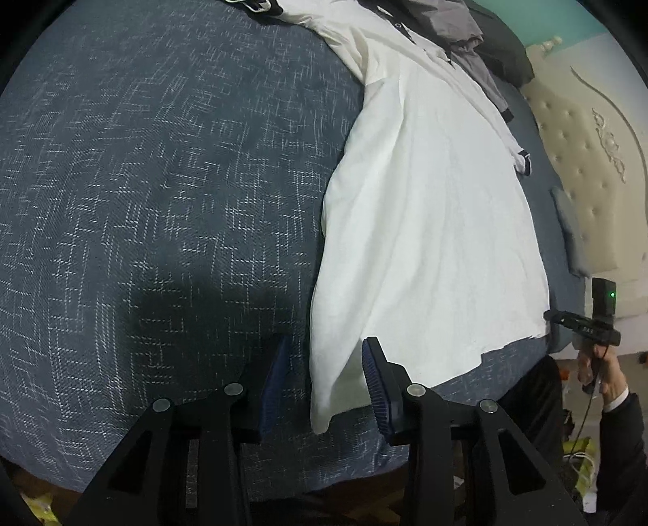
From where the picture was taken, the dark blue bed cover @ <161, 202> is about 10.0 cm away.
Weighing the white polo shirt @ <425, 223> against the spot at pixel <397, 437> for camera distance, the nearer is the spot at pixel <397, 437>.
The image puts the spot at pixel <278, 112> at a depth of 14.7 cm.
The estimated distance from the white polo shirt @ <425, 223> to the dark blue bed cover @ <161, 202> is 18.1 cm.
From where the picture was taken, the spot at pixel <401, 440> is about 6.6 cm away.
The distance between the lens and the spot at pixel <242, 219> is 12.1 cm.
